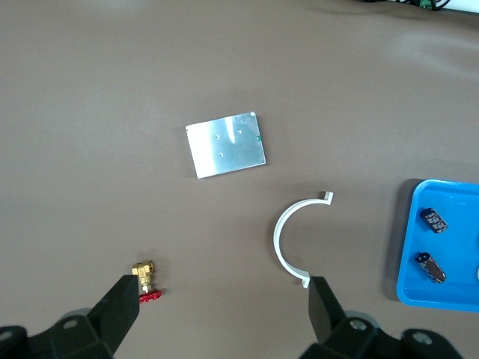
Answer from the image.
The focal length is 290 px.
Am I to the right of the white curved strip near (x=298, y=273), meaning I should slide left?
No.
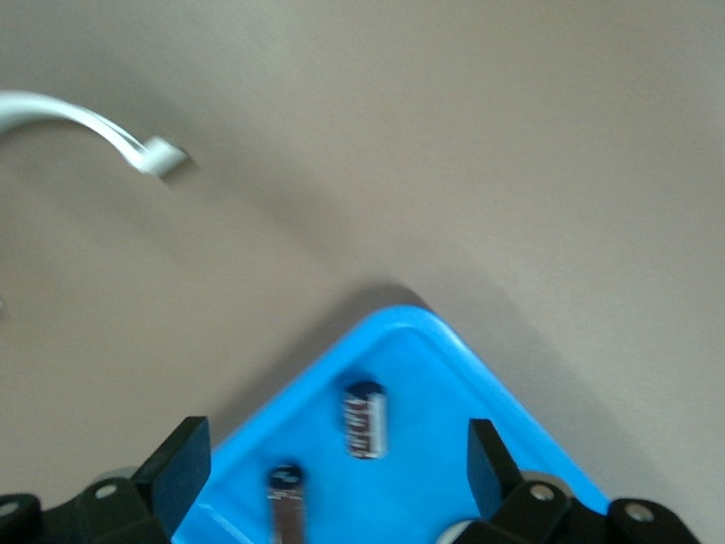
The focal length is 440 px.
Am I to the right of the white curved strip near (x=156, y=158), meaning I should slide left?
Yes.
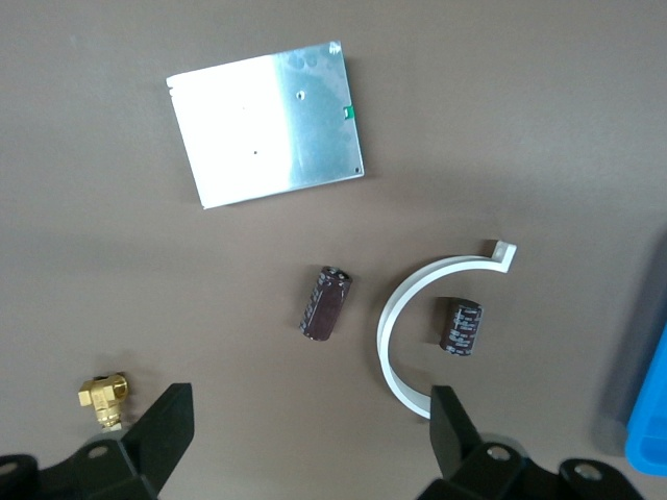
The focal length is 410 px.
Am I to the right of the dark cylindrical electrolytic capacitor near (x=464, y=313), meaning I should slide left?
No.
